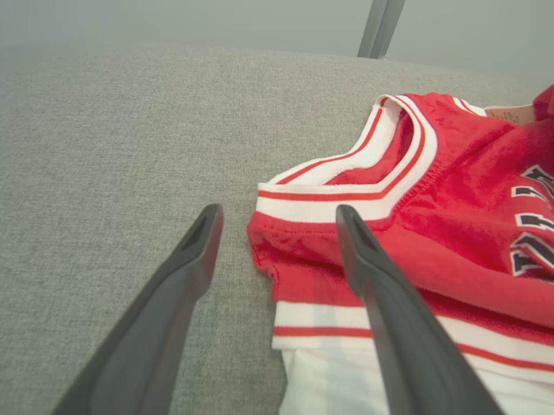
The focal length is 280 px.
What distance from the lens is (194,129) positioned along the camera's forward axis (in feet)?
0.653

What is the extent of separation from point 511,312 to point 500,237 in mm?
36

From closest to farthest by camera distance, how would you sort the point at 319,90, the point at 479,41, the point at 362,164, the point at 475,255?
the point at 475,255, the point at 362,164, the point at 319,90, the point at 479,41

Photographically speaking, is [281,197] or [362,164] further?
[362,164]

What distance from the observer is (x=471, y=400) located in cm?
5.1

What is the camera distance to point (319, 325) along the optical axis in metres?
0.122

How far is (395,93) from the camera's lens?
0.860 ft

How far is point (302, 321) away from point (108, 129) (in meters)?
0.182

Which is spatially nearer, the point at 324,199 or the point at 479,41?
the point at 324,199

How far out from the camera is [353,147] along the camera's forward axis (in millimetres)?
195

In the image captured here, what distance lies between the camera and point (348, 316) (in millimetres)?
123

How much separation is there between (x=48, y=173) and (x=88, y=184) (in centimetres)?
2.9

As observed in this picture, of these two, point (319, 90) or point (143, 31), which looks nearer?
point (319, 90)

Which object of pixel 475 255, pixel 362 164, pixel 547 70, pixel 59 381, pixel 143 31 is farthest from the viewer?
pixel 547 70

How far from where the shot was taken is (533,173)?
6.82 inches

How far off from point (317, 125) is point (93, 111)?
0.561 feet

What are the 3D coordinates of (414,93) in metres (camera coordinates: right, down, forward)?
(0.133, -0.111, 0.269)

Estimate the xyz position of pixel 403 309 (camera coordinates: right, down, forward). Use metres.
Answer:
(0.030, 0.024, 0.067)

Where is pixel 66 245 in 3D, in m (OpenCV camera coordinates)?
(-0.107, 0.019, 0.138)

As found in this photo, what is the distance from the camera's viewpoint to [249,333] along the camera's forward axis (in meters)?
0.123

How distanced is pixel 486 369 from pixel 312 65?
0.943 ft

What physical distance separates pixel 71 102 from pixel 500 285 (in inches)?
11.69

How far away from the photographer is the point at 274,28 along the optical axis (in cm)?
57.9
